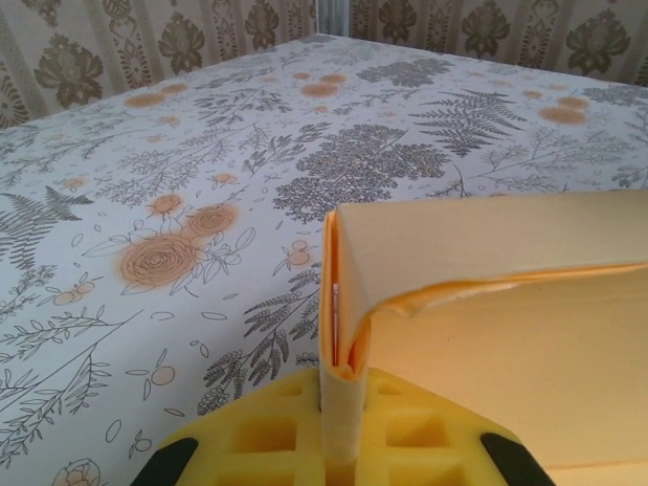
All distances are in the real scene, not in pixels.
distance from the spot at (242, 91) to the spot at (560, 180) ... 0.321 metres
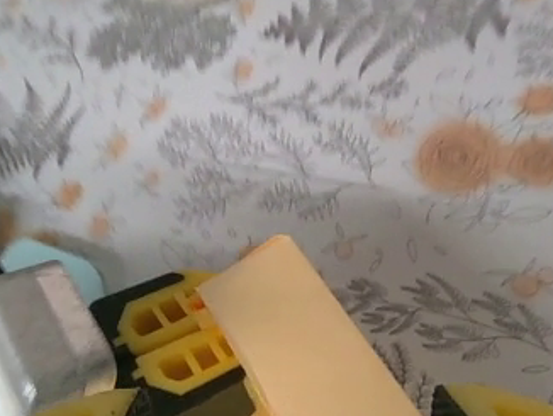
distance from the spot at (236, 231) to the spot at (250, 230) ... 0.008 metres
